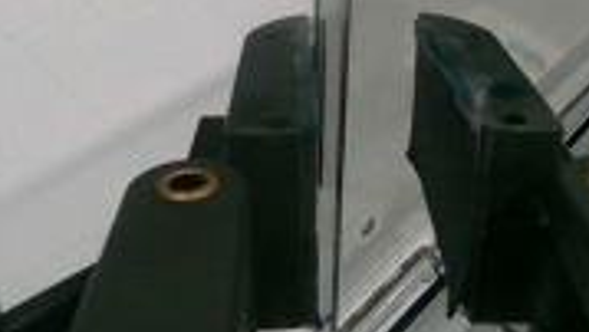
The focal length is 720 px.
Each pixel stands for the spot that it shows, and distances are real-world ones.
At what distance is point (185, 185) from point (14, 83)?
159mm

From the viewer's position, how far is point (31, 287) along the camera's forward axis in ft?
0.57

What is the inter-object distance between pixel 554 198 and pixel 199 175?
3.9 centimetres

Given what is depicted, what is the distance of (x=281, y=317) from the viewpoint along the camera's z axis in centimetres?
8.8

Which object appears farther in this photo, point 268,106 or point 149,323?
point 268,106

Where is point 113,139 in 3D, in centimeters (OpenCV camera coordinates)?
(-5.2, -0.8, 20.9)

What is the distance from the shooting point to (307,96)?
0.288 ft

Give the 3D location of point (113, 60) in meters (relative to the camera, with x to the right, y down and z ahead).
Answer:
(-0.058, -0.034, 0.230)

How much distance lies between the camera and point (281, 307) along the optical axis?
8.7 cm

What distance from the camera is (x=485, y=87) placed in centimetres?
8.8

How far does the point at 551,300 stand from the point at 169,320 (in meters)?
0.04

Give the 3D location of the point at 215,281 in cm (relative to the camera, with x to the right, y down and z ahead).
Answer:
(-0.7, 1.0, 6.3)

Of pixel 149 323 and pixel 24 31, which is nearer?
pixel 149 323

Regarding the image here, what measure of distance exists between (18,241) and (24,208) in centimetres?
1.0

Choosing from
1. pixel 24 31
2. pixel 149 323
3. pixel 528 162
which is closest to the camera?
pixel 149 323

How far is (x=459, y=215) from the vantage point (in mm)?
88

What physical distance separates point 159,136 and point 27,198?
0.133 ft

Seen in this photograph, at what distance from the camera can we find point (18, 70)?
0.22m

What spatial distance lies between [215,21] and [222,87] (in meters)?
0.03

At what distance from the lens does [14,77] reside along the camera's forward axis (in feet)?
0.72

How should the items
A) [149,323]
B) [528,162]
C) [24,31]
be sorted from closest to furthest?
[149,323], [528,162], [24,31]

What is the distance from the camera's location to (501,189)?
0.08 metres

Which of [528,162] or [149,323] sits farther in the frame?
[528,162]
